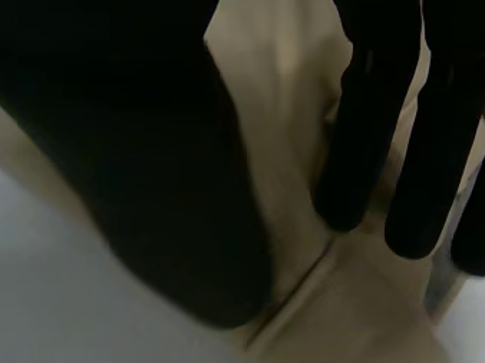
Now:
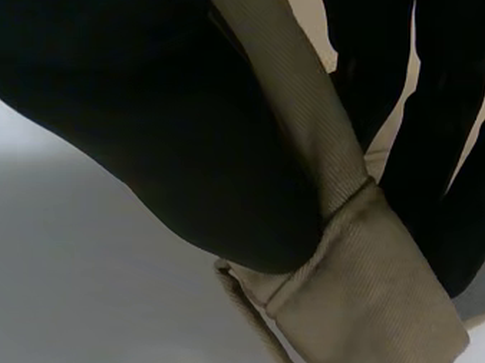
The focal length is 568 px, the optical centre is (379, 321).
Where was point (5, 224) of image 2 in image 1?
out of view
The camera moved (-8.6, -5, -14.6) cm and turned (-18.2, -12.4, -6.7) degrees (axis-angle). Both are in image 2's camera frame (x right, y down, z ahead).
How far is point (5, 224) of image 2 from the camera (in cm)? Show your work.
In image 1: out of view, so can't triangulate
Depth ≈ 18.1 cm
